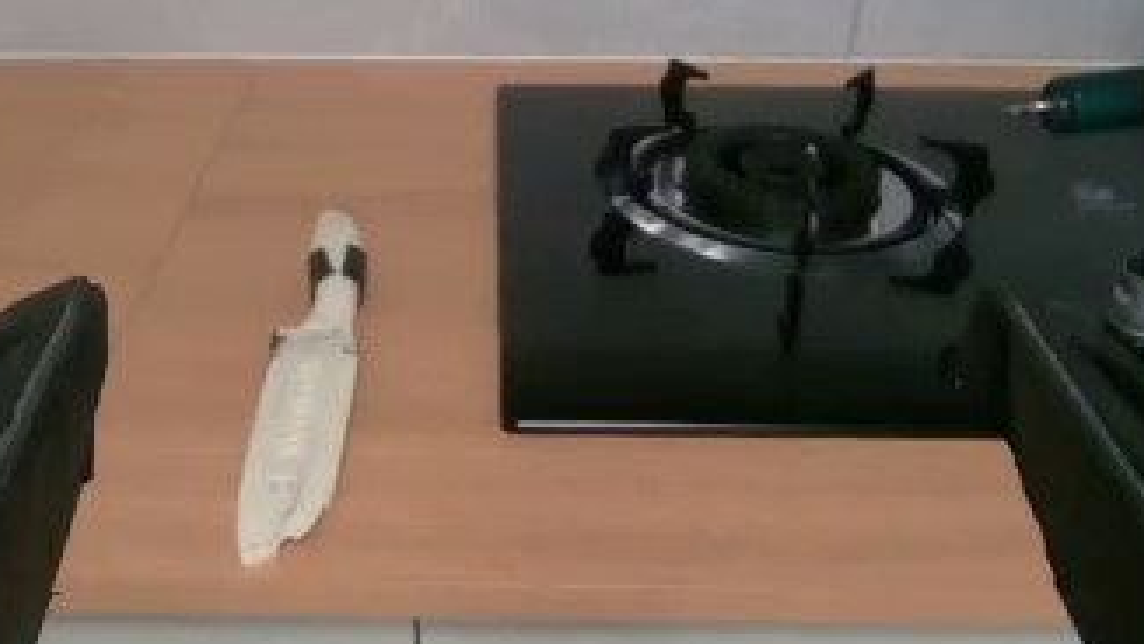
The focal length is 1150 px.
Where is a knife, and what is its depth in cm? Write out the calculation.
Location: (299, 439)
Opposite edges: (267, 381), (352, 400)
Span in the image = sqrt((352 - 267)^2 + (400 - 381)^2) = 87 px
True span: about 4.0 cm
Distance from the camera = focal length * true span / span in the image = 1150 * 4.0 / 87 = 52.9 cm
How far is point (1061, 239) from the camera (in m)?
0.644
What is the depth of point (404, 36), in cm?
95.9
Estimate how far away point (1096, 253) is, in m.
0.633
